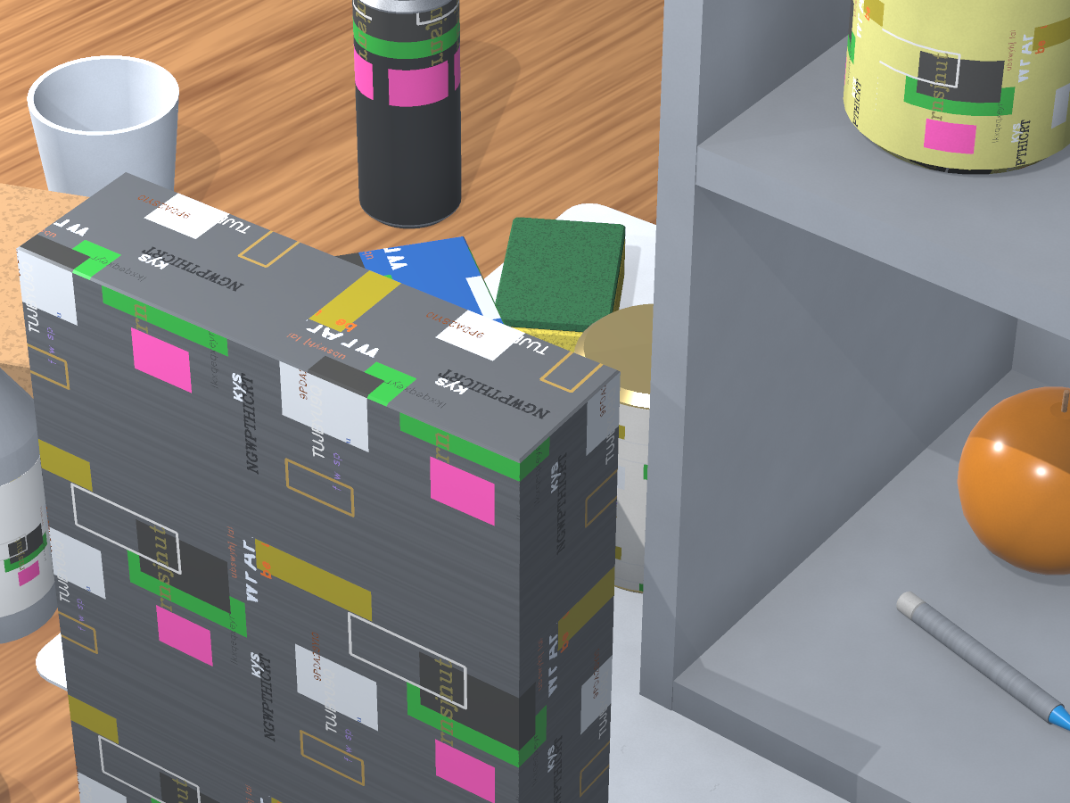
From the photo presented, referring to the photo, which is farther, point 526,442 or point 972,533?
point 972,533

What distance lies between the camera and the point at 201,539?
3.424 ft

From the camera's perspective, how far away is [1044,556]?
1.313 meters

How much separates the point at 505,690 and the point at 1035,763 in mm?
342

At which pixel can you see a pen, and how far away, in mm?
[983,660], 1290 mm

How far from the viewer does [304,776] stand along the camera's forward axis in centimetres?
108.1

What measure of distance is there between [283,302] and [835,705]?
0.385m

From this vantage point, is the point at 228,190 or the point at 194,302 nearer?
the point at 194,302

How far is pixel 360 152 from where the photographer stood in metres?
1.576

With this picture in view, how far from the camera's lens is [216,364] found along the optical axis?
3.251ft

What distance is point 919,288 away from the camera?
1.343m

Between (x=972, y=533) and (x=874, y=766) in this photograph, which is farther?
(x=972, y=533)

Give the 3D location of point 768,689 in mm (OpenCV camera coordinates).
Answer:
(97, 120, 1288)

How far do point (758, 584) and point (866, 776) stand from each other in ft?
0.369

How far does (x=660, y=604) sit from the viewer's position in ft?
4.174

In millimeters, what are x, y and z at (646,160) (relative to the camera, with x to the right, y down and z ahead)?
(59, -128, 1643)

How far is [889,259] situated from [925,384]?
0.296 meters

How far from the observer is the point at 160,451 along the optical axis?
103.2 cm
